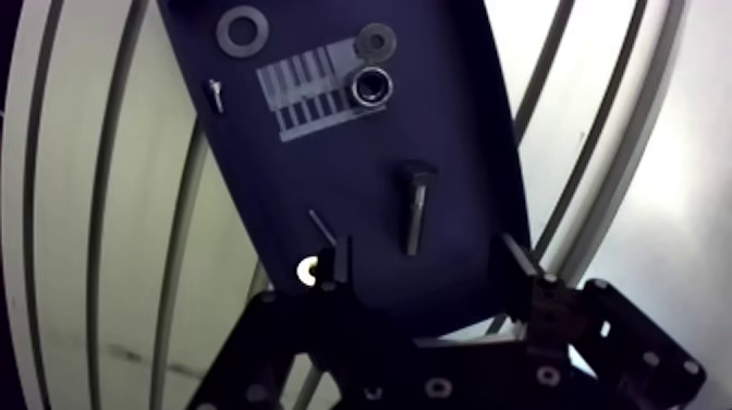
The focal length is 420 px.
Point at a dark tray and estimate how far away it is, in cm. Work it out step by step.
Position in the image: (324, 171)
Edges: (225, 180), (511, 128)
Apparent size = √((511 - 225)² + (180 - 128)²) = 291 px
Real size ≈ 12.8 cm
Depth = focal length · real size / apparent size = 420 · 12.8 / 291 = 18.5 cm
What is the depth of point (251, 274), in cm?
22.1
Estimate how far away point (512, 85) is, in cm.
19.5
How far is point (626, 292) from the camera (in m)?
0.240
